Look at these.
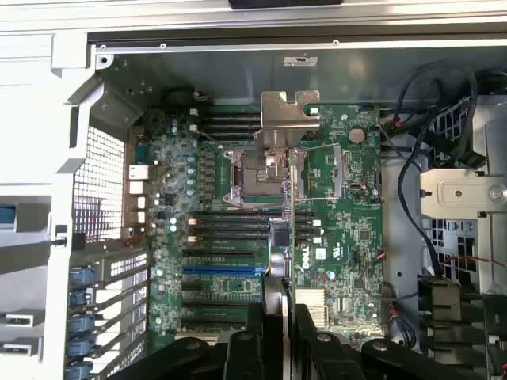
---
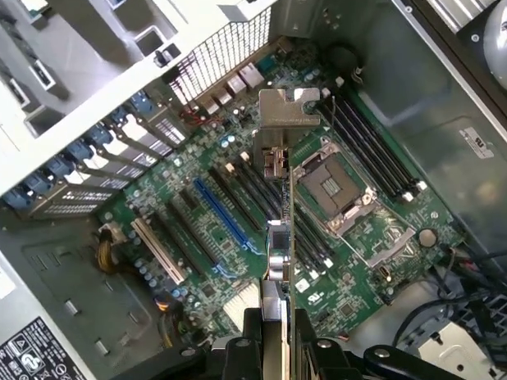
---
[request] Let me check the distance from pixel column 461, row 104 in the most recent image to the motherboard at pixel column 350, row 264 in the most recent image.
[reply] 19.5 centimeters
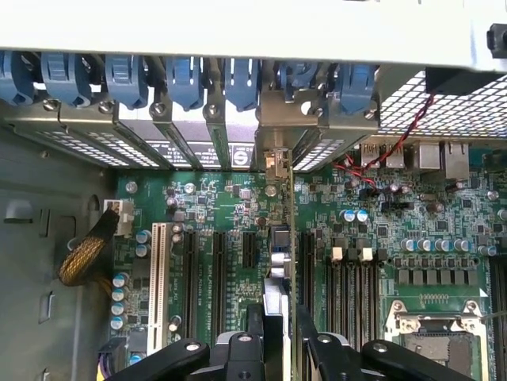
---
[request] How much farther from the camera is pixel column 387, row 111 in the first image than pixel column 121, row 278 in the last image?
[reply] 17.6 centimeters
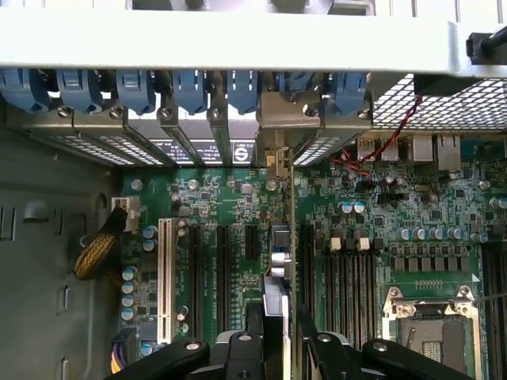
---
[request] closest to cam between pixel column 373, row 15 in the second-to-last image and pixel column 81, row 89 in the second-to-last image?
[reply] pixel column 373, row 15 in the second-to-last image
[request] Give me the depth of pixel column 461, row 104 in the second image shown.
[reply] 24.2 centimeters
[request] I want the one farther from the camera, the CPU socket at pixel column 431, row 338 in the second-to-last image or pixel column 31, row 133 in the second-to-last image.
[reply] the CPU socket at pixel column 431, row 338 in the second-to-last image
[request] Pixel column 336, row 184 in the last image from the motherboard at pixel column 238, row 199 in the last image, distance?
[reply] 7.6 centimeters
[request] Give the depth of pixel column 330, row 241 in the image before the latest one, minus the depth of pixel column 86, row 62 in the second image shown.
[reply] -16.5 centimeters
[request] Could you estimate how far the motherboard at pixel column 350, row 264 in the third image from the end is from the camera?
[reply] 36.0 centimeters
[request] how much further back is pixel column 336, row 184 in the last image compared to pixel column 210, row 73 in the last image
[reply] 12.1 centimeters
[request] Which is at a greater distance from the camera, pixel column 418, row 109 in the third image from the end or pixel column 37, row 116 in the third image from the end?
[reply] pixel column 37, row 116 in the third image from the end
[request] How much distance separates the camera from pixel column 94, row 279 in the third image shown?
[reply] 19.6 centimeters
